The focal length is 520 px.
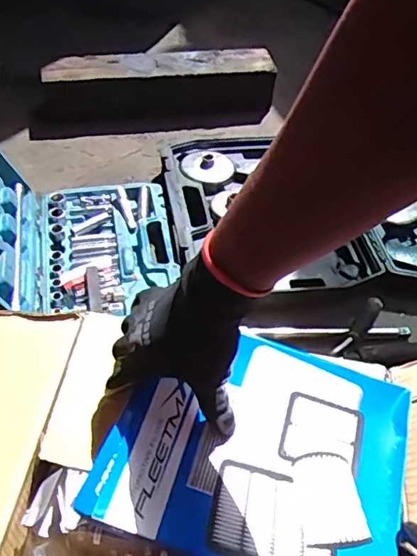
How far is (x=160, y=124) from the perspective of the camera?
1.04m

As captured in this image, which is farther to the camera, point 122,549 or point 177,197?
point 177,197

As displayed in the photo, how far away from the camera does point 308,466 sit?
44.3 cm

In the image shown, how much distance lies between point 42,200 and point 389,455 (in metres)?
0.61

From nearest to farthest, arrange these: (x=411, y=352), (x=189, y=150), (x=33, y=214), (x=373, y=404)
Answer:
(x=373, y=404)
(x=411, y=352)
(x=33, y=214)
(x=189, y=150)

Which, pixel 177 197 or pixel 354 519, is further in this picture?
pixel 177 197

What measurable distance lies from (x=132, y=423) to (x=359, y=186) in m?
0.26

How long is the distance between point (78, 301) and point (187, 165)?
332 millimetres

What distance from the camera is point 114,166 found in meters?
0.94

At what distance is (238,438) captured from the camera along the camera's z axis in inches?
17.57

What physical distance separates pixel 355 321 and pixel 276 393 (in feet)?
0.89

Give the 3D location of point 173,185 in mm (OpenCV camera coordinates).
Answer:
(-56, -147, 840)

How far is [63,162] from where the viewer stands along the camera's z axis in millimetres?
931

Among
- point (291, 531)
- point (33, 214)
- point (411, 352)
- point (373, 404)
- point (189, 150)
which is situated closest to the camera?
point (291, 531)

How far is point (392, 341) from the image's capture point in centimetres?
70.2

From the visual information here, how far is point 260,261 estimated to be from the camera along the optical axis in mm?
341

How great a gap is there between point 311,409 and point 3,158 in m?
0.57

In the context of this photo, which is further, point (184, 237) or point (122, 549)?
point (184, 237)

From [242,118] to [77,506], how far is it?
0.88m

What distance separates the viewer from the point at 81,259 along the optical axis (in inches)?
29.35

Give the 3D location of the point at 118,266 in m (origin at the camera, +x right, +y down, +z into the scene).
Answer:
(-0.128, -0.016, 0.736)

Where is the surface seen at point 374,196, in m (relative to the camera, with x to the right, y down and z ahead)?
(0.094, -0.046, 0.305)

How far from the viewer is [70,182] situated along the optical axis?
3.024ft
